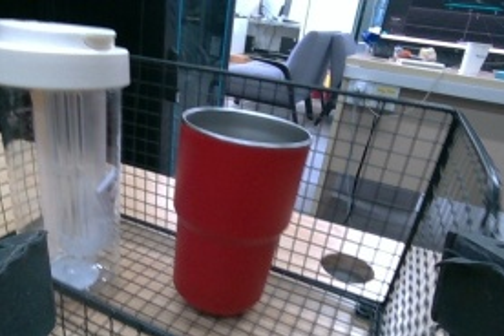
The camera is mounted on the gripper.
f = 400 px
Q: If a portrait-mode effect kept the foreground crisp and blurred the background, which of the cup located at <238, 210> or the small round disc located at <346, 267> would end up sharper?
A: the cup
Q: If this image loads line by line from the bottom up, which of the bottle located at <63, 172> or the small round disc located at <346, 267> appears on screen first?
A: the small round disc
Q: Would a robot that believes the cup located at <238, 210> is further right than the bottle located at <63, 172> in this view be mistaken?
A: no
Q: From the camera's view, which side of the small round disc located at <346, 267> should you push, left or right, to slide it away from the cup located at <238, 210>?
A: left
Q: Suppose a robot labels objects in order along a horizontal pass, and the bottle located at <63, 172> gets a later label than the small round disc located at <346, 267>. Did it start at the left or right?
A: right
